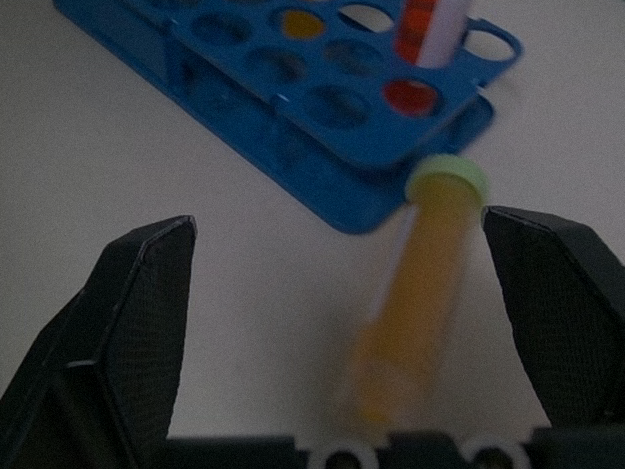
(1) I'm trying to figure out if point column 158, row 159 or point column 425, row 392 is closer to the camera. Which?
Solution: point column 425, row 392
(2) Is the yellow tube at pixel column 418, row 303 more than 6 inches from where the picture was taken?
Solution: yes
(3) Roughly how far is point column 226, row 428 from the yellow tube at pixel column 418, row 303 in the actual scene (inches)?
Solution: 3 inches
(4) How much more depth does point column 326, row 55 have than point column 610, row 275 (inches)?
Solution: 7 inches
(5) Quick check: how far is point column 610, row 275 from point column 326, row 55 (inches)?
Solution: 8 inches
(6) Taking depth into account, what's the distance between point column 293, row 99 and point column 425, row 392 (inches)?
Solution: 5 inches
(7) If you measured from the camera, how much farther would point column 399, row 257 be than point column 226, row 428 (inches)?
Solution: 1 inch
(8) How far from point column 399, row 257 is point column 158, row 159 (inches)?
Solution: 5 inches
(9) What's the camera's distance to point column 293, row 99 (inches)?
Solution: 9 inches
